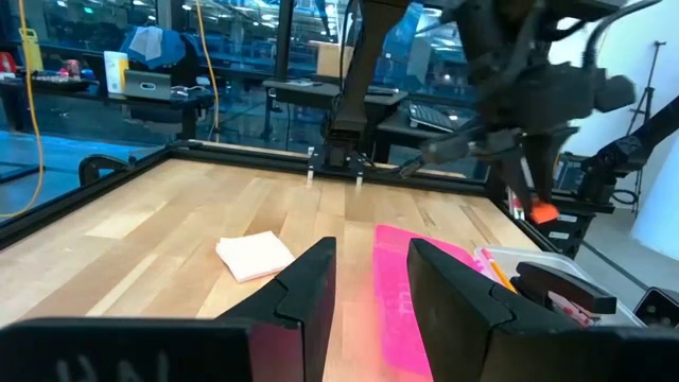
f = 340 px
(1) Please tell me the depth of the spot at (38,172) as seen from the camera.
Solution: 7.9 ft
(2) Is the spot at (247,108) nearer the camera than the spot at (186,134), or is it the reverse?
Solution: the spot at (186,134)
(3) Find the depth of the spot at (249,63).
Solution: 9.5 ft
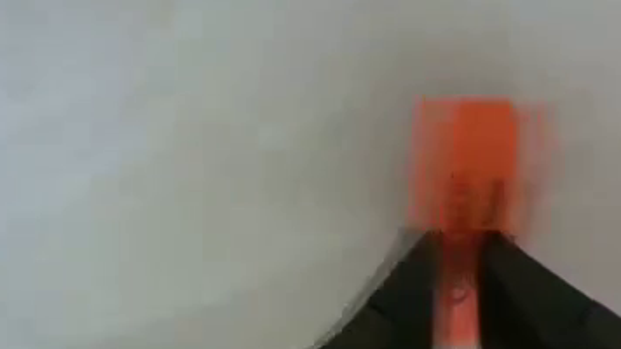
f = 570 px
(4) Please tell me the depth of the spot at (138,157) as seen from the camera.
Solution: 0.4 ft
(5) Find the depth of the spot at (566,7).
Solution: 0.3 ft
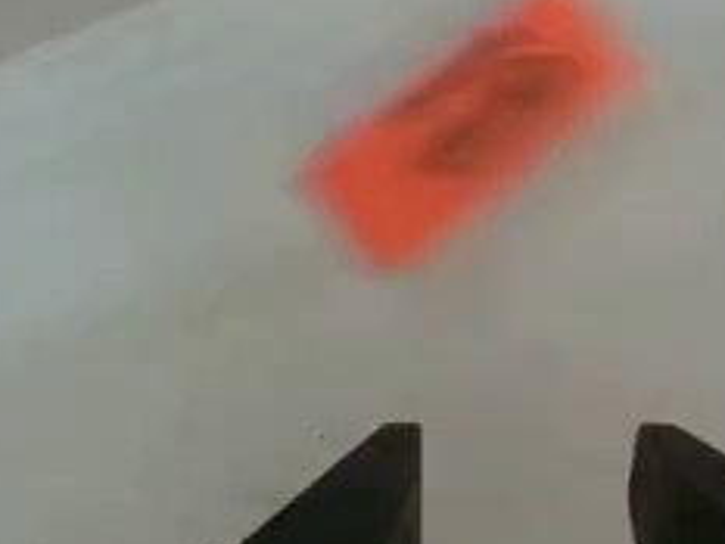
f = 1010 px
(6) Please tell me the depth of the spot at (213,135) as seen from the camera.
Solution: 0.5 ft
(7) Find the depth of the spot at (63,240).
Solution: 0.5 ft
